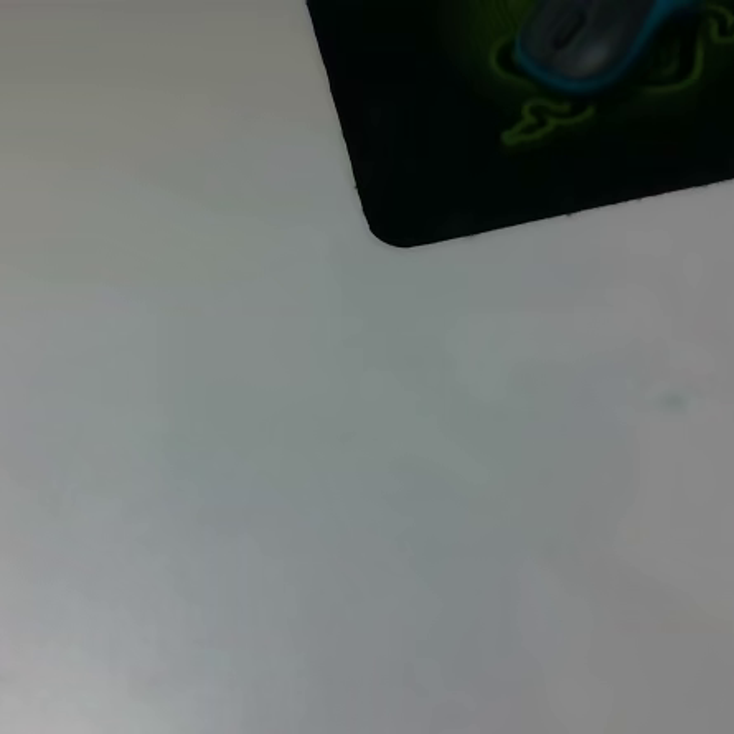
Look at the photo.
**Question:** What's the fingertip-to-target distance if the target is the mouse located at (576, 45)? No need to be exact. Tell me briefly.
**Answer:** Estimated at 17 inches.

